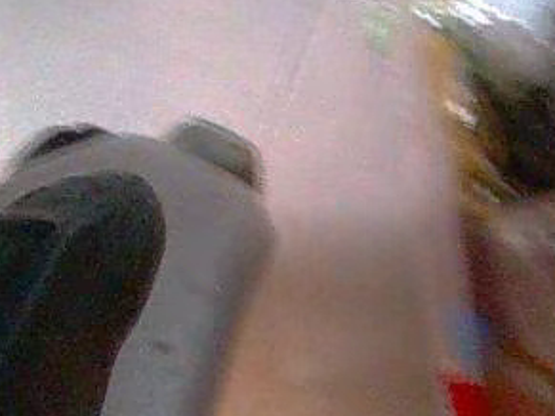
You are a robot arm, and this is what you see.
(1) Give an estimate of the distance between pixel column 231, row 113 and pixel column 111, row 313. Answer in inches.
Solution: approximately 20.1 inches
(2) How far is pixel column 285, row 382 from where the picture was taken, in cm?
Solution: approximately 61.4 centimeters
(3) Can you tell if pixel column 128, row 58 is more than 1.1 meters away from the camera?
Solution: no
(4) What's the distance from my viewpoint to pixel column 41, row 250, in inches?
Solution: approximately 2.9 inches
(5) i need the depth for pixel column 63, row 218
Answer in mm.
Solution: approximately 79 millimeters
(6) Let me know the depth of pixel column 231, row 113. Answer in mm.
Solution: approximately 597 millimeters
